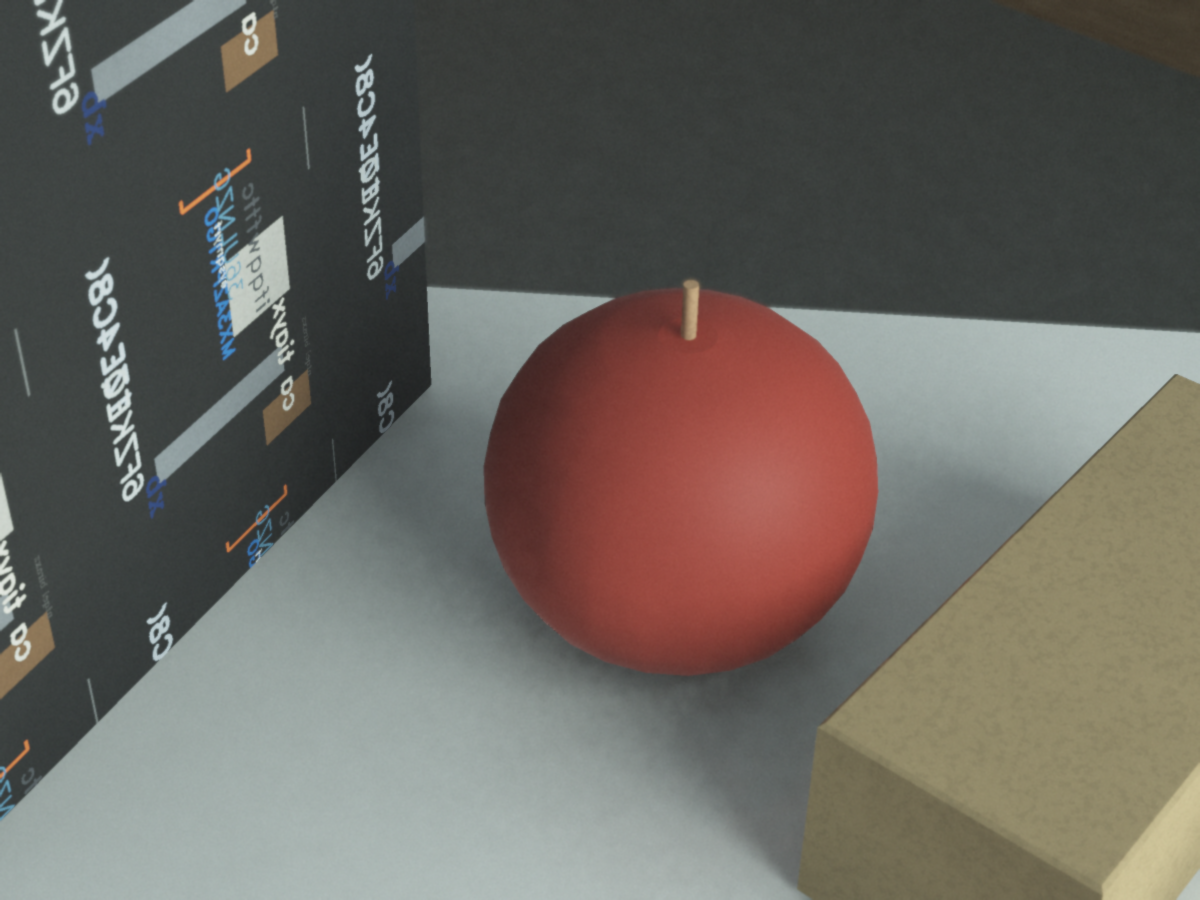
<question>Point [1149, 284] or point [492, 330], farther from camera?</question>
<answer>point [1149, 284]</answer>
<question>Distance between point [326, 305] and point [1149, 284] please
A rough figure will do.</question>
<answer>289 cm</answer>
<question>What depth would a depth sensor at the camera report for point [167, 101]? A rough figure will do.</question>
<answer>31 cm</answer>
